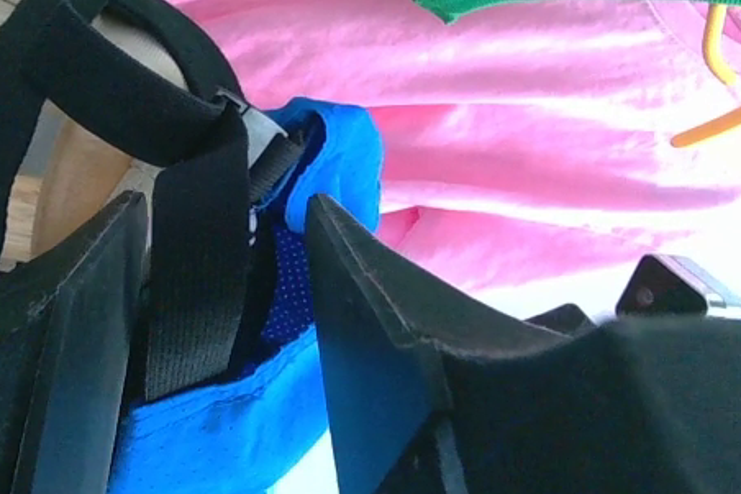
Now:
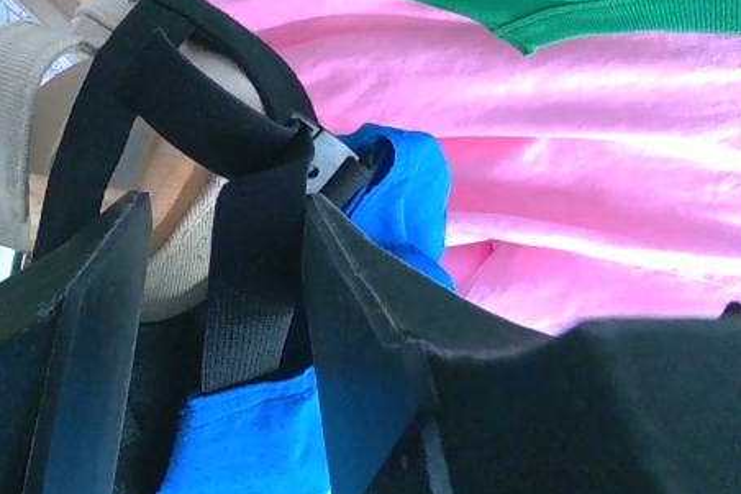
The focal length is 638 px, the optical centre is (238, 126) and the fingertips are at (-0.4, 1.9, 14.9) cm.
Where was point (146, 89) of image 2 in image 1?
[55, 69]
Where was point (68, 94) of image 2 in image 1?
out of view
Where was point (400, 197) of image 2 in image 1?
[335, 173]
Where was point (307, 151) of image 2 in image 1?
[241, 131]
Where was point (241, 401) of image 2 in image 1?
[188, 406]
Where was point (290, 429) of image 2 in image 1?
[240, 430]
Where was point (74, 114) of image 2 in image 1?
out of view
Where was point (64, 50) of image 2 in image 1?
out of view
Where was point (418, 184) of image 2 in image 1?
[352, 159]
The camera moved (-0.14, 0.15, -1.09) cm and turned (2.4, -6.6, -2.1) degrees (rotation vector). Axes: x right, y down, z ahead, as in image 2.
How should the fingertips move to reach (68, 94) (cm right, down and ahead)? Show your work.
In image 1: out of view, so can't triangulate
Depth by eye ≈ 15.2 cm
Right of the camera = (x − centre x) × depth ÷ focal length = (68 − 238) × 15.2 ÷ 638 = -4.1 cm
Down from the camera = (y − centre y) × depth ÷ focal length = (94 − 126) × 15.2 ÷ 638 = -0.8 cm
Offset = (right, down, depth) − fingertips = (-4.1, -0.8, 15.2) − (-0.4, 1.9, 14.9) = (-3.7, -2.7, 0.3) cm
Is that point where the fingertips would close? no
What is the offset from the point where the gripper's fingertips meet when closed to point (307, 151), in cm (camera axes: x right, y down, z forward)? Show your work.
In image 1: (241, 131)
Lens distortion: small
Without the rotation = (241, 131) rotated by (-2.4, 6.6, 2.1) degrees = (314, 159)
Disparity in y = 159 − 151 = 8 px, too small to triangulate
Depth by eye ≈ 14.4 cm
Right of the camera = (x − centre x) × depth ÷ focal length = (307 − 238) × 14.4 ÷ 638 = 1.6 cm
Down from the camera = (y − centre y) × depth ÷ focal length = (151 − 126) × 14.4 ÷ 638 = 0.6 cm
Offset = (right, down, depth) − fingertips = (1.6, 0.6, 14.4) − (-0.4, 1.9, 14.9) = (2.0, -1.3, -0.5) cm
Is that point where the fingertips would close? maybe
